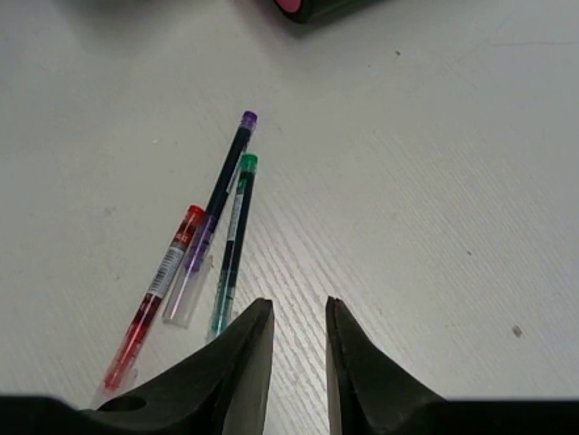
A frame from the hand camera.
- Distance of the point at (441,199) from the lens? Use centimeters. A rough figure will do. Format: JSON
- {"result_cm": 33}
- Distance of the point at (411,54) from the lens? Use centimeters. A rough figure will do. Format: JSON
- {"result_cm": 37}
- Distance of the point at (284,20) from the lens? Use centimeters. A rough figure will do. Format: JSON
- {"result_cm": 38}
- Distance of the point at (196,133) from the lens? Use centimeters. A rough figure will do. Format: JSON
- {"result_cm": 34}
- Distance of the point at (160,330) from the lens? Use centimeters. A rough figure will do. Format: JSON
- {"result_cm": 29}
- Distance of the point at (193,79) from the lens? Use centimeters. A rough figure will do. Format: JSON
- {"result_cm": 35}
